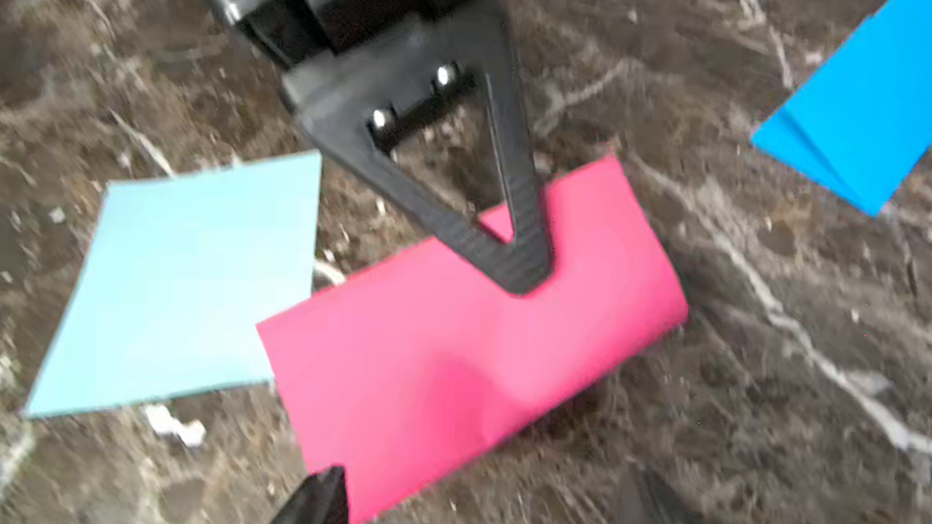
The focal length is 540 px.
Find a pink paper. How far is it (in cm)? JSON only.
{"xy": [420, 361], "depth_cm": 15.0}
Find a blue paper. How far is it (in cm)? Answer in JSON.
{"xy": [865, 117], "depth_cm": 24.5}
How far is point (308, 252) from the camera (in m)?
0.261
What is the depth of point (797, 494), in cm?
18.1
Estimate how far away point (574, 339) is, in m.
0.152
